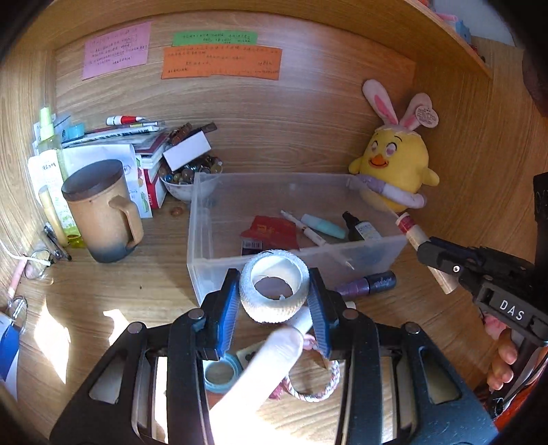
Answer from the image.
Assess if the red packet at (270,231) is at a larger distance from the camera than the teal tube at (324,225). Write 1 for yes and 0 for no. 0
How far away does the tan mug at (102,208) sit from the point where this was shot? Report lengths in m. Roughly 0.17 m from the viewpoint.
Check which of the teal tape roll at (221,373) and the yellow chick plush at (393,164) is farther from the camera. It's the yellow chick plush.
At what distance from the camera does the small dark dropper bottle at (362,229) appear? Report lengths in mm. I'd estimate 275 mm.
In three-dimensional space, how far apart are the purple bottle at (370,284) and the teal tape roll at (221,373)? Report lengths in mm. They're about 186 mm apart.
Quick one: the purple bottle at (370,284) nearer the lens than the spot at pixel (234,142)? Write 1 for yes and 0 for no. 1
